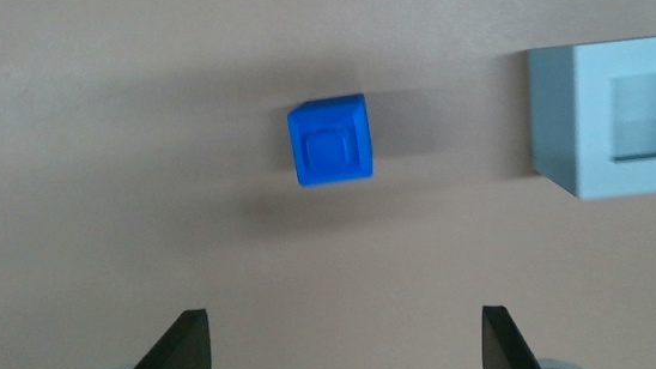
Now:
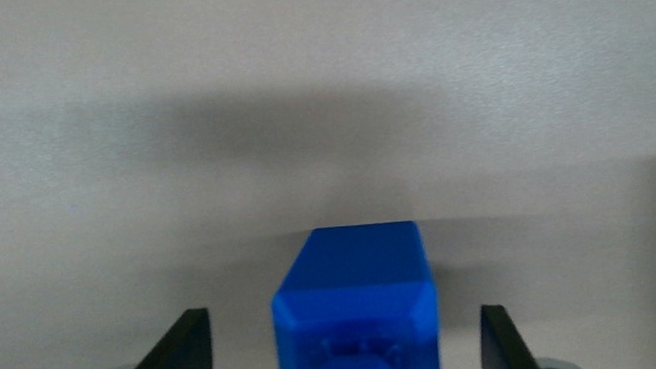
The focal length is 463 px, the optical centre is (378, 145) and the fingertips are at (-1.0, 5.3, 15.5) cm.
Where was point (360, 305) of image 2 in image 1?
[326, 114]
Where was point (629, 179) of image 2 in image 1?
[484, 68]
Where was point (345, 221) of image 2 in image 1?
[321, 95]
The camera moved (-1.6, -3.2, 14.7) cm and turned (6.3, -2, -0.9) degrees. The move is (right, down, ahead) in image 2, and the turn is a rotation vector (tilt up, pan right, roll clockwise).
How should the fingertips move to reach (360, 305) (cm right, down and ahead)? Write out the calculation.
In image 1: (326, 114)
Lens distortion: small
Corrected for the turn = (326, 114) rotated by (-6.3, 2, 0.9) degrees = (342, 164)
Shift in y = 164 − 305 = -141 px
Pixels from centre = 164 − 145 = 19 px
Depth = (focal length × move down − pixels from centre × move ahead) ÷ shift = (463 × (-3.2) − 19 × 14.7) ÷ (-141) = (-1481.6 − 279.3) ÷ (-141) = -1760.9 ÷ (-141) = 12.5 cm
Right of the camera = (x − centre x) × depth ÷ focal length = (360 − 378) × 12.5 ÷ 463 = -0.5 cm
Down from the camera = (y − centre y) × depth ÷ focal length = (305 − 145) × 12.5 ÷ 463 = 4.3 cm
Offset = (right, down, depth) − fingertips = (-0.5, 4.3, 12.5) − (-1.0, 5.3, 15.5) = (0.5, -1.0, -3.0) cm
Is that point where the fingertips would close? maybe
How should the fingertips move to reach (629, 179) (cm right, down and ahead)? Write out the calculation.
In image 1: (484, 68)
Lens distortion: small
Corrected for the turn = (484, 68) rotated by (-6.3, 2, 0.9) degrees = (501, 121)
Shift in x = 501 − 629 = -128 px
Pixels from centre = 501 − 378 = 123 px
Depth = (focal length × move right − pixels from centre × move ahead) ÷ shift = (463 × (-1.6) − 123 × 14.7) ÷ (-128) = (-740.8 − 1808.1) ÷ (-128) = -2548.9 ÷ (-128) = 19.9 cm
Right of the camera = (x − centre x) × depth ÷ focal length = (629 − 378) × 19.9 ÷ 463 = 10.8 cm
Down from the camera = (y − centre y) × depth ÷ focal length = (179 − 145) × 19.9 ÷ 463 = 1.5 cm
Offset = (right, down, depth) − fingertips = (10.8, 1.5, 19.9) − (-1.0, 5.3, 15.5) = (11.8, -3.8, 4.4) cm
Is that point where the fingertips would close? no
